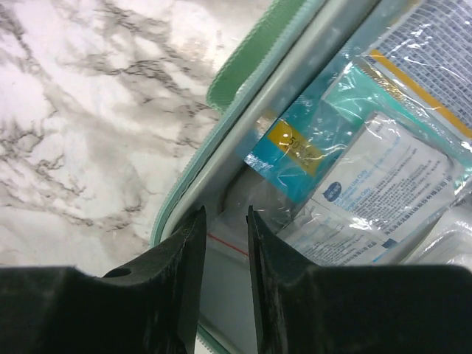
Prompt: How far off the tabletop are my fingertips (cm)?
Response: The drop is 5.1 centimeters.

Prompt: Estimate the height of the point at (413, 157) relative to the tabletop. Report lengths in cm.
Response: It's 4.5 centimeters up.

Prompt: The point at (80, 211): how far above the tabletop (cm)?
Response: Its height is 0.0 centimeters.

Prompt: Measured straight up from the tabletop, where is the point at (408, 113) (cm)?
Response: It's 4.6 centimeters up.

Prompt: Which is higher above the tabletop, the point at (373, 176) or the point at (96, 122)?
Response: The point at (373, 176) is higher.

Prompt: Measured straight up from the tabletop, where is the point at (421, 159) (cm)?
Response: Its height is 4.4 centimeters.

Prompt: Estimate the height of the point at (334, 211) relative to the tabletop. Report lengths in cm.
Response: It's 4.4 centimeters up.

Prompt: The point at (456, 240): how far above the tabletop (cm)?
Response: Its height is 1.6 centimeters.

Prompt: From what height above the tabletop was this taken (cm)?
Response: It's 18.5 centimeters up.

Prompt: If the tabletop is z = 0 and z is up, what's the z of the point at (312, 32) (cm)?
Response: It's 7.6 centimeters up.

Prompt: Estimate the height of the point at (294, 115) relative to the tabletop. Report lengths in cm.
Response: It's 5.1 centimeters up.

